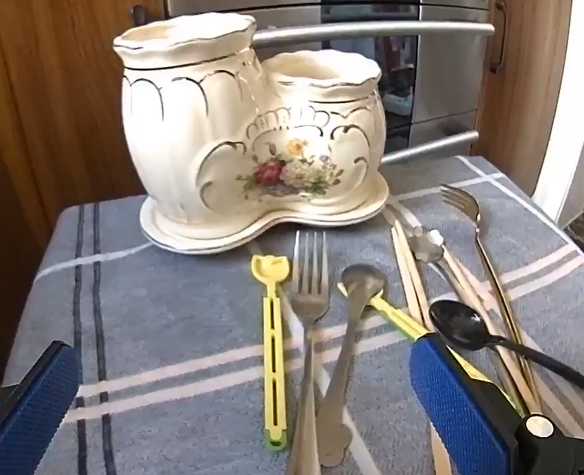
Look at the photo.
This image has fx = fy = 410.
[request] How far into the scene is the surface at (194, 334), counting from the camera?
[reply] 0.229m.
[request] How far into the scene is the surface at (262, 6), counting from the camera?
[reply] 0.434m.
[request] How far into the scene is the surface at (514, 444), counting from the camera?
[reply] 0.065m.
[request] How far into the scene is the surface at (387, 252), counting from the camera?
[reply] 0.286m.
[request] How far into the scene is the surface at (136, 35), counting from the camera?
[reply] 0.220m.
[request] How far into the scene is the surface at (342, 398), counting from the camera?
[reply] 0.198m.
